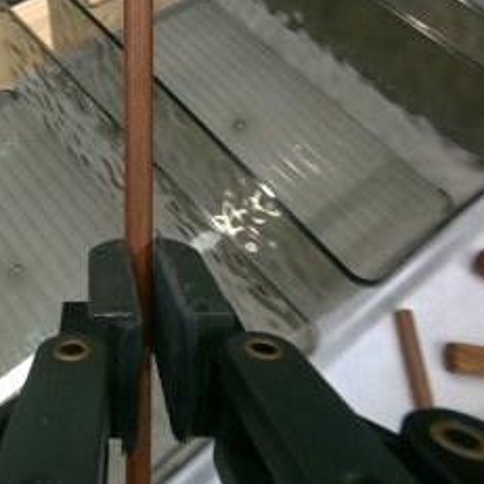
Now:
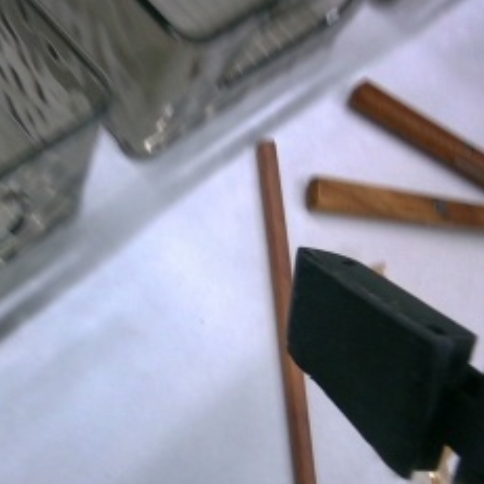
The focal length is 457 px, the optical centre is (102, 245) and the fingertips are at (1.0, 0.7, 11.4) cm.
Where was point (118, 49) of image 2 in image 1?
[293, 266]
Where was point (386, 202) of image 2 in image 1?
out of view
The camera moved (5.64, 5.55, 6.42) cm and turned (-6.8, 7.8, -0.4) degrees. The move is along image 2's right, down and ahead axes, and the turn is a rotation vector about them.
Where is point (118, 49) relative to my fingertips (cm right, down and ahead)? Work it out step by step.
Same point in image 1: (293, 266)
Lens distortion: small
Without the rotation = (293, 266) rotated by (6.8, -7.8, 0.4) degrees = (224, 213)
Shift in y = 213 - 49 = 164 px
Pixels from centre = 213 - 245 = -32 px
Depth = (focal length * move down - pixels from centre * move ahead) / shift = (457 * 5.55 - (-32) * 6.42) / 164 = (2536.35 - (-205.44)) / 164 = 2741.79 / 164 = 16.7 cm
Right of the camera = (x - centre x) * depth / focal length = (118 - 102) * 16.7 / 457 = 0.6 cm
Down from the camera = (y - centre y) * depth / focal length = (49 - 245) * 16.7 / 457 = -7.2 cm
Offset = (right, down, depth) - fingertips = (0.6, -7.2, 16.7) - (1.0, 0.7, 11.4) = (-0.4, -7.9, 5.3) cm
Is that point where the fingertips would close? no
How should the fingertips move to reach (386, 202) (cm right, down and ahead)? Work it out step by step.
Same point in image 1: out of view, so can't triangulate
Depth ~ 20.9 cm
Right of the camera = (x - centre x) * depth / focal length = (386 - 102) * 20.9 / 457 = 13.0 cm
Down from the camera = (y - centre y) * depth / focal length = (202 - 245) * 20.9 / 457 = -2.0 cm
Offset = (right, down, depth) - fingertips = (13.0, -2.0, 20.9) - (1.0, 0.7, 11.4) = (12.0, -2.7, 9.5) cm
Is that point where the fingertips would close? no
